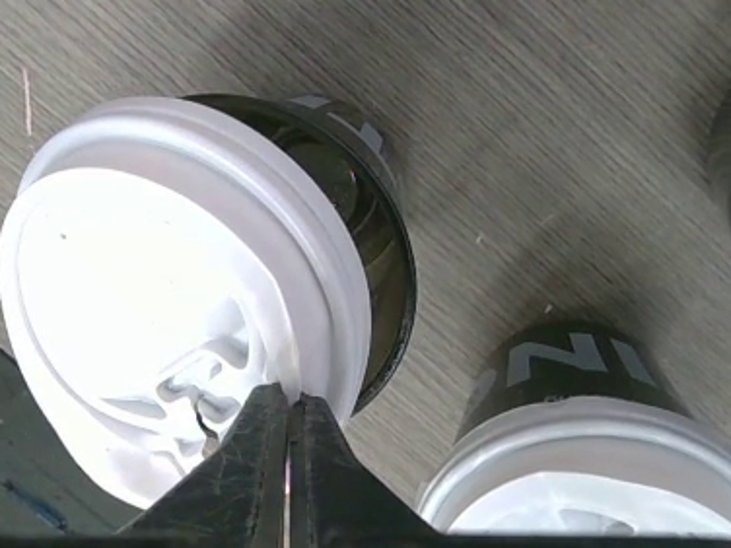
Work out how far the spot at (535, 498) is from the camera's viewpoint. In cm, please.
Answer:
17.7 centimetres
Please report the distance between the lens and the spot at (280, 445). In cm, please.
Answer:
11.0 centimetres
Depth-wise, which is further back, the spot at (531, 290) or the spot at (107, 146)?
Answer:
the spot at (531, 290)
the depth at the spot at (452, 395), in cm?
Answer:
28.7 centimetres
